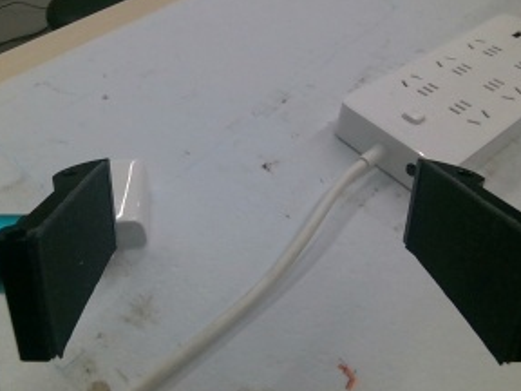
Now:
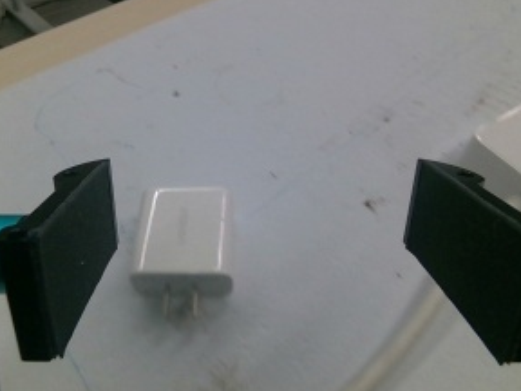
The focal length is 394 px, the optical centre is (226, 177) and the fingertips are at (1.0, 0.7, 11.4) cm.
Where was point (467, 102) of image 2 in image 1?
[351, 81]
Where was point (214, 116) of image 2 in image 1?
[137, 112]
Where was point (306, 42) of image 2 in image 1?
[219, 46]
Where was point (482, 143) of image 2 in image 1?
[349, 108]
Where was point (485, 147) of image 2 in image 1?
[352, 110]
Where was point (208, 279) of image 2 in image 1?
[123, 228]
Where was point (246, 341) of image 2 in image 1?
[161, 277]
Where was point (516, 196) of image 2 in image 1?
[376, 144]
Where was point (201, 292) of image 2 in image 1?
[123, 245]
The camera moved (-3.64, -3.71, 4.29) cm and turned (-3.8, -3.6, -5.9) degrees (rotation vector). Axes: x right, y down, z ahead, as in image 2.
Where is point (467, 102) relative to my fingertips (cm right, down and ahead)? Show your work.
Match in image 1: (351, 81)
Lens distortion: small
Corrected for the turn = (351, 81) rotated by (3.8, 3.6, 5.9) degrees = (392, 66)
Parallax in x = 392 - 467 = -75 px
Pixels from centre = 392 - 226 = 166 px
Depth = (focal length · move right - pixels from centre · move ahead) / parallax = (394 · (-3.64) - 166 · 4.29) / (-75) = (-1434.16 - 712.14) / (-75) = -2146.3 / (-75) = 28.6 cm
Right of the camera ≈ 17.7 cm
Down from the camera ≈ -5.5 cm
Offset = (right, down, depth) - fingertips = (17.7, -5.5, 28.6) - (1.0, 0.7, 11.4) = (16.7, -6.2, 17.2) cm
Between the fingers? no
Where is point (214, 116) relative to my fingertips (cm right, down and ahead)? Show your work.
Match in image 1: (137, 112)
Lens distortion: small
Corrected for the turn = (137, 112) rotated by (3.8, 3.6, 5.9) degrees = (170, 78)
Parallax in x = 170 - 214 = -44 px
Pixels from centre = 170 - 226 = -56 px
Depth = (focal length · move right - pixels from centre · move ahead) / parallax = (394 · (-3.64) - (-56) · 4.29) / (-44) = (-1434.16 - (-240.24)) / (-44) = -1193.92 / (-44) = 27.1 cm
Right of the camera = (x - centre x) · depth / focal length = (214 - 226) · 27.1 / 394 = -0.8 cm
Down from the camera = (y - centre y) · depth / focal length = (116 - 177) · 27.1 / 394 = -4.2 cm
Offset = (right, down, depth) - fingertips = (-0.8, -4.2, 27.1) - (1.0, 0.7, 11.4) = (-1.8, -4.9, 15.7) cm
Between the fingers? no
